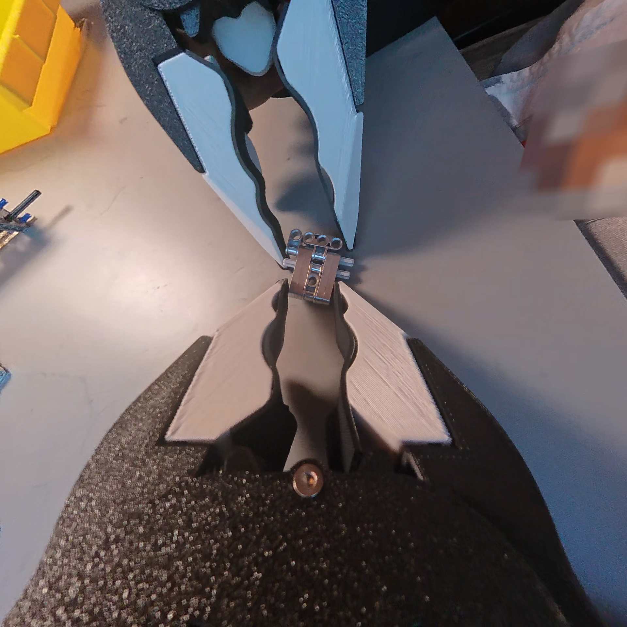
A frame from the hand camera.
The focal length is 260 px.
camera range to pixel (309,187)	18.2cm
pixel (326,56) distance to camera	10.4cm
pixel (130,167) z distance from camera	23.4cm
